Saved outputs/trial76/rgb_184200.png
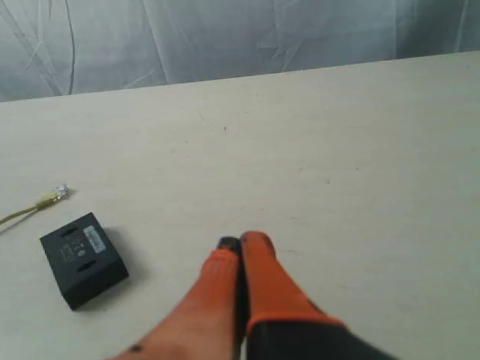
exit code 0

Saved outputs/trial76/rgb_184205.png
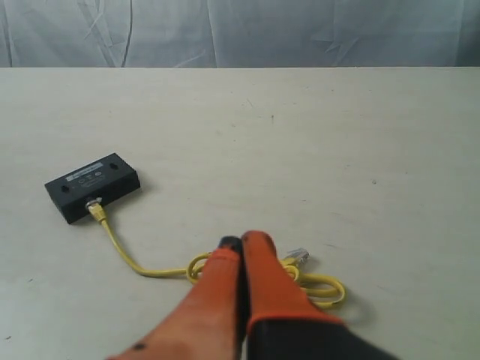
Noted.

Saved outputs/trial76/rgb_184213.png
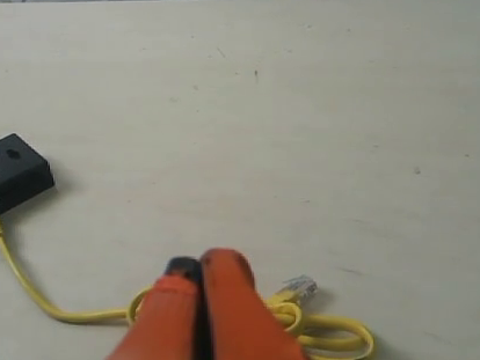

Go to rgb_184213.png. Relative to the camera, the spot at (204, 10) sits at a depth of 0.645 meters.
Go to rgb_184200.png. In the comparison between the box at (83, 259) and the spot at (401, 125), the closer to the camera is the box at (83, 259).
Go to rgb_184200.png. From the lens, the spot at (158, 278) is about 0.338 meters away.
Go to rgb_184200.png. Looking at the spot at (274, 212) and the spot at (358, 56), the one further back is the spot at (358, 56).
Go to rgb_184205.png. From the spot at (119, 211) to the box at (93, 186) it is 0.037 meters.
